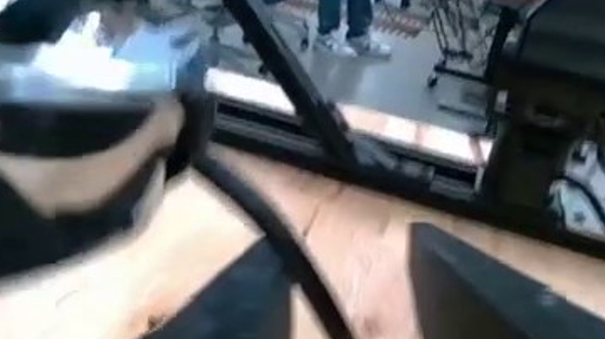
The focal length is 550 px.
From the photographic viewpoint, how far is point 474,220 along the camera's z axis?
419mm

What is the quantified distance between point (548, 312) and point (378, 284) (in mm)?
275

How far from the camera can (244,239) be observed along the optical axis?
1.194ft

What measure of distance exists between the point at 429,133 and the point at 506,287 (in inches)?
17.96

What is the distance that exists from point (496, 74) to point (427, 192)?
10.2 centimetres

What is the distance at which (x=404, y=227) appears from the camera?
40.3 cm

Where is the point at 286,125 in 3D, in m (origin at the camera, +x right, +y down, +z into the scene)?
(-0.014, -0.040, 0.489)

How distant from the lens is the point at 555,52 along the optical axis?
36.6 cm

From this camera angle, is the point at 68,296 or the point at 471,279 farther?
the point at 68,296

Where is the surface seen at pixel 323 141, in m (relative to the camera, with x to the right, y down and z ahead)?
(0.017, -0.023, 0.451)

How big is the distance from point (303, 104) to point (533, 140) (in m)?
0.17

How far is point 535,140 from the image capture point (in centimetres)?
39.4

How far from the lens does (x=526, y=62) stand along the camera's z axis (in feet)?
1.22

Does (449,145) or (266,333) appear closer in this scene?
(266,333)

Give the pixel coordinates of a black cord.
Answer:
(326, 306)

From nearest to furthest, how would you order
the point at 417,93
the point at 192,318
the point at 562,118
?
the point at 192,318 < the point at 562,118 < the point at 417,93

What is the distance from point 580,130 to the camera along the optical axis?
1.243 feet

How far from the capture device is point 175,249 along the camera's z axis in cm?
34.1
